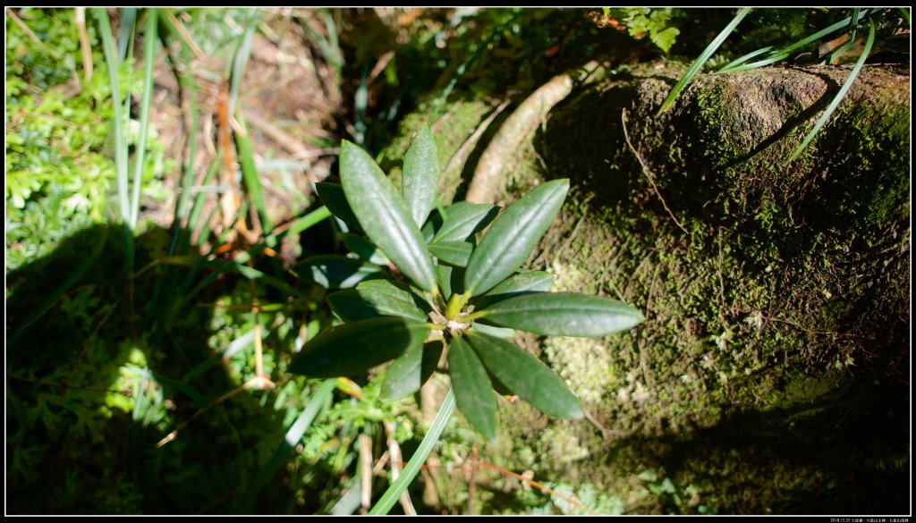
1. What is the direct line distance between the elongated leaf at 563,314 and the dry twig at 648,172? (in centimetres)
16.6 cm.
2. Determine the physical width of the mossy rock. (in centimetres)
31.3 cm.
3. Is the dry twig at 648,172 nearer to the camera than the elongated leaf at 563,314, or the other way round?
The elongated leaf.
